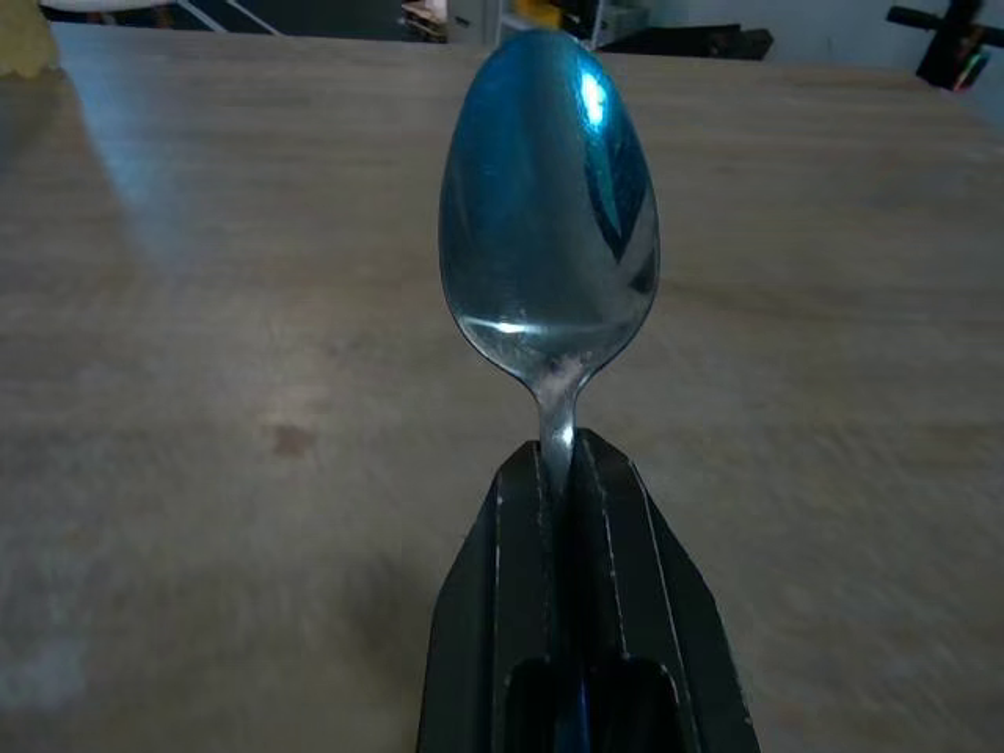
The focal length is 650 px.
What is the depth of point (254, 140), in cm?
38.4
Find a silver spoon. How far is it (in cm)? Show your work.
Position in the image: (549, 223)
Edge pixels: (441, 265), (658, 265)
Span in the image = 658 - 441 = 217 px
Actual span ≈ 4.2 cm
Depth = focal length * actual span / span in the image = 650 * 4.2 / 217 = 12.6 cm
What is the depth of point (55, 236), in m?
0.28
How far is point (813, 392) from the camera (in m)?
0.24
